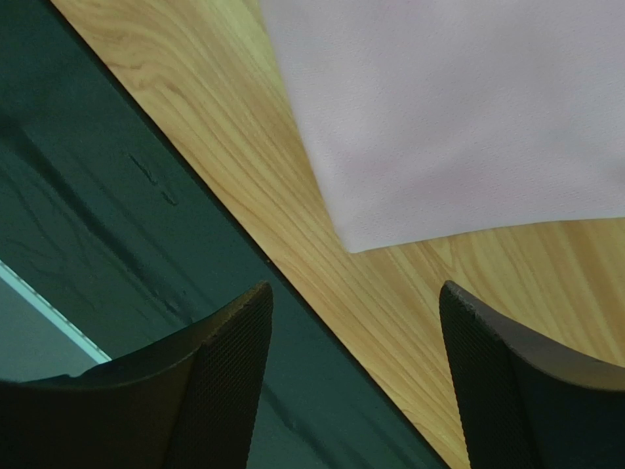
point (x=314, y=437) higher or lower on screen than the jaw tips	lower
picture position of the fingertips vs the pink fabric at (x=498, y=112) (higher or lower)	lower
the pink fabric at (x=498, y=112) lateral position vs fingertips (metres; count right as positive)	+0.056
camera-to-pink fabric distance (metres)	0.169
